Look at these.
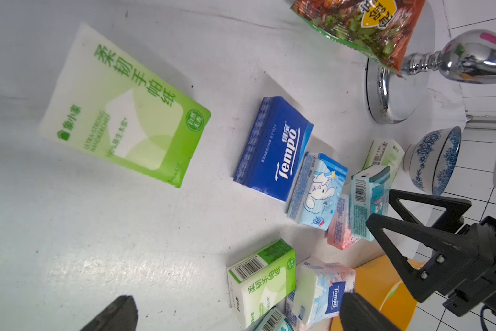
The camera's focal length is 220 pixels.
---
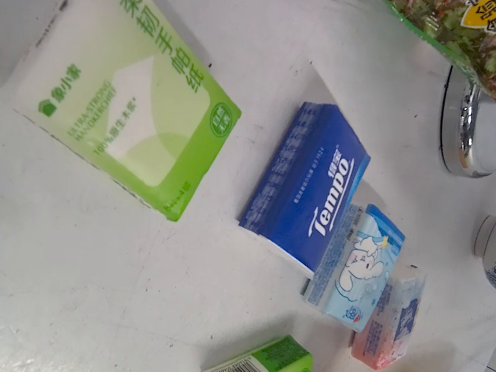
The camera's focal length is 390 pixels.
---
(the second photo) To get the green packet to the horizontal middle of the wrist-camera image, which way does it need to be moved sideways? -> right
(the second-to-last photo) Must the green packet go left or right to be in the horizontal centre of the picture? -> right
